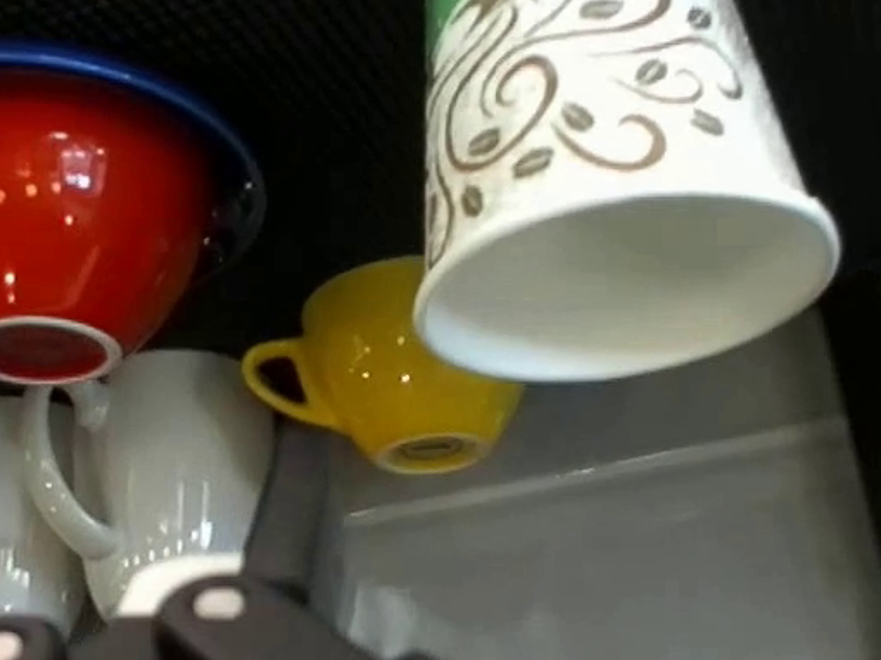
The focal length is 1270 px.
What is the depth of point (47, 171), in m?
0.333
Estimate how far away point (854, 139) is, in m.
0.421
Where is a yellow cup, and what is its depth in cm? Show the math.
Pixel: (420, 412)
Edge pixels: (312, 295), (452, 471)
Apparent span = √((452 − 312)² + (471 − 295)²) = 225 px
Real span ≈ 8.7 cm
Depth = focal length × real span ÷ apparent span = 1270 × 8.7 ÷ 225 = 49.1 cm
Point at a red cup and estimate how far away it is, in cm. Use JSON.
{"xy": [37, 190], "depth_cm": 33.3}
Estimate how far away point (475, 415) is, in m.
0.474
